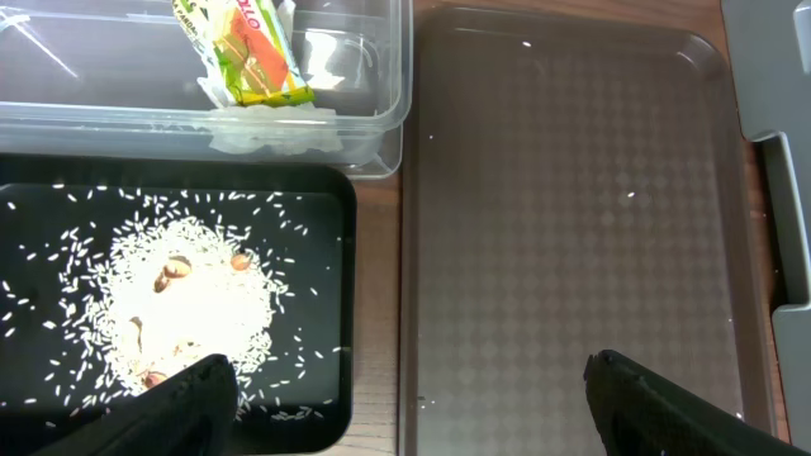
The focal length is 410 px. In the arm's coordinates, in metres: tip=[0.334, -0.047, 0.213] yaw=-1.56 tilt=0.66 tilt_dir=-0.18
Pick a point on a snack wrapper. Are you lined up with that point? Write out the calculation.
Snack wrapper: pixel (232, 27)
Going straight down, the gripper lands at: (363, 327)
Error right in the image ≈ -0.089 m
Error up in the image ≈ 0.183 m
Image right, in the arm's axes = (cos(yaw), sin(yaw)) = (cos(-1.56), sin(-1.56)) = (0.011, -1.000)
Image up, in the arm's axes = (-sin(yaw), cos(yaw)) = (1.000, 0.011)
Move = error right × image right + error up × image up = -0.089 × (0.011, -1.000) + 0.183 × (1.000, 0.011) = (0.182, 0.091) m
Goal = tip + move = (0.334, -0.047) + (0.182, 0.091) = (0.516, 0.044) m
Length of the move = √(0.182² + 0.091²) = 0.203 m
Lined up (within 0.02 m)? 0.203 ≥ 0.02, so no
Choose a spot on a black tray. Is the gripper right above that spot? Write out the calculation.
Black tray: pixel (46, 213)
Going straight down, the gripper lands at: (363, 327)
Error right in the image ≈ -0.229 m
Error up in the image ≈ 0.078 m
Image right, in the arm's axes = (cos(yaw), sin(yaw)) = (cos(-1.56), sin(-1.56)) = (0.011, -1.000)
Image up, in the arm's axes = (-sin(yaw), cos(yaw)) = (1.000, 0.011)
Move = error right × image right + error up × image up = -0.229 × (0.011, -1.000) + 0.078 × (1.000, 0.011) = (0.075, 0.230) m
Goal = tip + move = (0.334, -0.047) + (0.075, 0.230) = (0.409, 0.183) m
Length of the move = √(0.075² + 0.230²) = 0.242 m
Lined up (within 0.02 m)? 0.242 ≥ 0.02, so no
